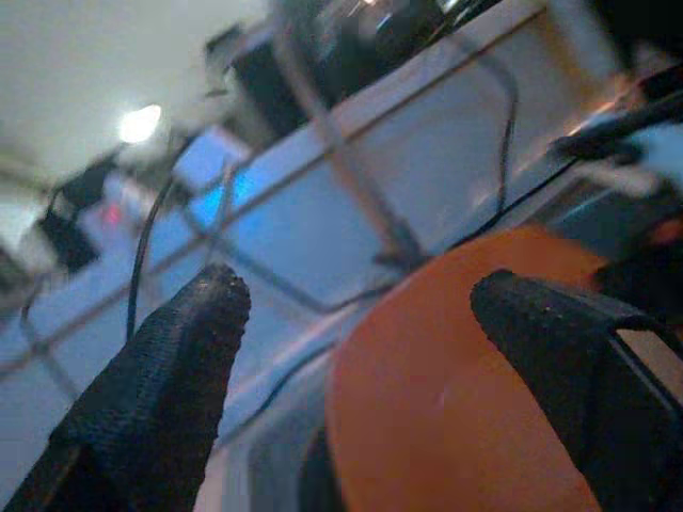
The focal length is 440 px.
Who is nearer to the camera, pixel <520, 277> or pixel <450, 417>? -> pixel <520, 277>
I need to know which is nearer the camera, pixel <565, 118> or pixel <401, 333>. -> pixel <401, 333>
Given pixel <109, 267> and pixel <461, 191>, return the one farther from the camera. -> pixel <461, 191>
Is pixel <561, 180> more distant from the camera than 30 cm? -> yes
